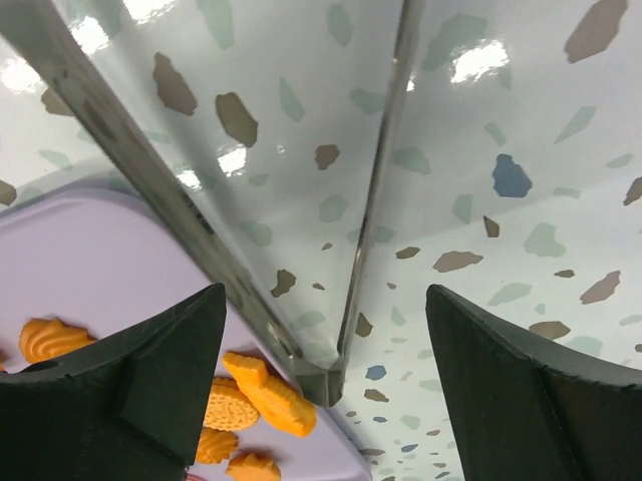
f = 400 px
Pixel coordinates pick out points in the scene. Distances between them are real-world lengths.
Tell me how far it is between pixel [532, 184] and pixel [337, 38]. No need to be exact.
9cm
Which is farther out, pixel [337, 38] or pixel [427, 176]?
pixel [427, 176]
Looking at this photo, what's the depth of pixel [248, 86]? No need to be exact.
13cm
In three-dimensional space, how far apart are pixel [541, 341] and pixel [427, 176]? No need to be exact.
8cm
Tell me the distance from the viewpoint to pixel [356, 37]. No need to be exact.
12cm
